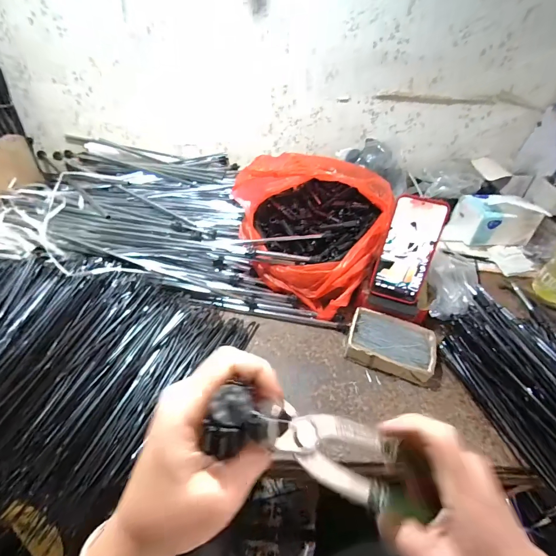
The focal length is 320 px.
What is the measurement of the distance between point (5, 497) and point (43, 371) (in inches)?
5.19

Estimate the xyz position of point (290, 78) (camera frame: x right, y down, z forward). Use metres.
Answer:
(0.028, -0.431, 0.696)

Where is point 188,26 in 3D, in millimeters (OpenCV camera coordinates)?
(-178, -499, 639)

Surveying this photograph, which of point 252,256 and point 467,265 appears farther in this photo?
point 467,265

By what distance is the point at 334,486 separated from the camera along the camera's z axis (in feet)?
0.606

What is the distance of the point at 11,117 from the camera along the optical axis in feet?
2.317

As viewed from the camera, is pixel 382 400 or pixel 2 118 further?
pixel 2 118

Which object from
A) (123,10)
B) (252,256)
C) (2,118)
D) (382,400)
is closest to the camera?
(382,400)

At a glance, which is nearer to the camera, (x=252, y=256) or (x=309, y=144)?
(x=252, y=256)

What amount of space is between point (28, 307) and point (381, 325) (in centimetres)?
53.4

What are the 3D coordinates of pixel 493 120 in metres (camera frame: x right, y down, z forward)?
(0.499, -0.366, 0.745)

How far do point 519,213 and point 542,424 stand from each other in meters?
0.436

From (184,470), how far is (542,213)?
2.711 feet

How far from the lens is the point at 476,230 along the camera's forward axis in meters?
0.689

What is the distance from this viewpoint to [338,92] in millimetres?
712

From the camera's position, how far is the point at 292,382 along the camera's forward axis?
1.574 feet

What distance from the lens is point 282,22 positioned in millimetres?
633

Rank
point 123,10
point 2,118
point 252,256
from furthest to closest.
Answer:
1. point 2,118
2. point 123,10
3. point 252,256

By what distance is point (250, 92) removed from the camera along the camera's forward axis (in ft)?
2.385

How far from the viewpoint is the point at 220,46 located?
26.25 inches

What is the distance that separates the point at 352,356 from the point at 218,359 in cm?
36.2

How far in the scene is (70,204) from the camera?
62.5 cm

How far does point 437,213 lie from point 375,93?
1.271 feet
